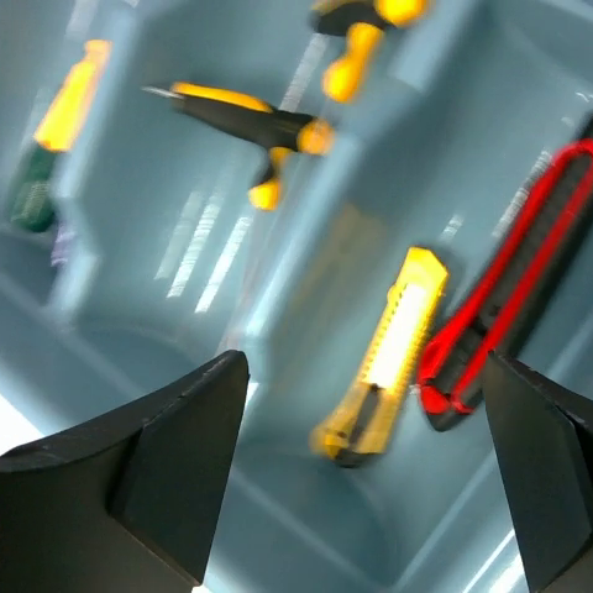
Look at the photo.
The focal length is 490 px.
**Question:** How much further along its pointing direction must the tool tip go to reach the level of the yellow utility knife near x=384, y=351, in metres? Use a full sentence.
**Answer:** To be level with the yellow utility knife near x=384, y=351, the gripper must still advance 0.059 m.

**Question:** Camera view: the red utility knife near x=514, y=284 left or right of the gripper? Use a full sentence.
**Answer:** Horizontally, the red utility knife near x=514, y=284 is offset from the gripper to the right.

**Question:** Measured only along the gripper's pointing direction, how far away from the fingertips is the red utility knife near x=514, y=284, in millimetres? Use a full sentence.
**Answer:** Only counting the approach direction, the red utility knife near x=514, y=284 is forward of the fingertip plane by 65 mm.

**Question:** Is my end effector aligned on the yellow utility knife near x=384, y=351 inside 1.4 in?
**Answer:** no

